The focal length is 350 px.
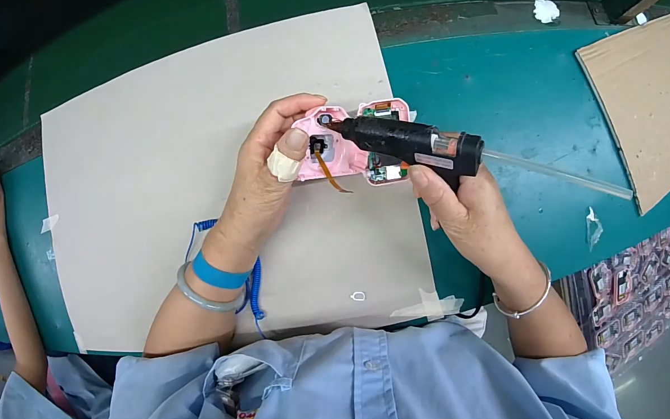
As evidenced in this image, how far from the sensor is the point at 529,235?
1.138ft

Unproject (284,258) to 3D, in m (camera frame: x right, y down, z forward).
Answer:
(-0.053, 0.051, 0.358)

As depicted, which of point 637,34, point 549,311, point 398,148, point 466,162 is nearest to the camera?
point 466,162

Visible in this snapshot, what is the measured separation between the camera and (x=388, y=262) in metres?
0.35

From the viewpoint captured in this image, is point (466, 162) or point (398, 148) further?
point (398, 148)

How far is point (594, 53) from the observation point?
12.83 inches

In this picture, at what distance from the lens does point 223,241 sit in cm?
28.6

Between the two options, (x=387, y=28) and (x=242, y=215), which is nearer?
(x=242, y=215)

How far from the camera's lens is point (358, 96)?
353 millimetres

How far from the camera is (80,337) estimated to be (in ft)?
1.25

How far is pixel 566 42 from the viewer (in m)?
0.34

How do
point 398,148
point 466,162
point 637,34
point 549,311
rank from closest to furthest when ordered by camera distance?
point 466,162 → point 398,148 → point 549,311 → point 637,34

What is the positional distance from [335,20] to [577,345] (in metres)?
0.45

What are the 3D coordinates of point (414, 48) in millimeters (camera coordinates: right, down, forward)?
(89, -180, 351)

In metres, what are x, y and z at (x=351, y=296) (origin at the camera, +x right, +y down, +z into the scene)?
(0.017, 0.091, 0.356)

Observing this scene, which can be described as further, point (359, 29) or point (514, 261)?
point (359, 29)

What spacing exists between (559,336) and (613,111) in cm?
29.2

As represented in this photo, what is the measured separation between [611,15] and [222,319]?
649 millimetres

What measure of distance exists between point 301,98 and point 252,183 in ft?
0.27

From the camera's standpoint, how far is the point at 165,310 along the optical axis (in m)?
0.30

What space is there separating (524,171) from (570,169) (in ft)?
0.22

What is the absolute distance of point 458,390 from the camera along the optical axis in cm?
24.1

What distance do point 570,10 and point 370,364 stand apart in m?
0.50
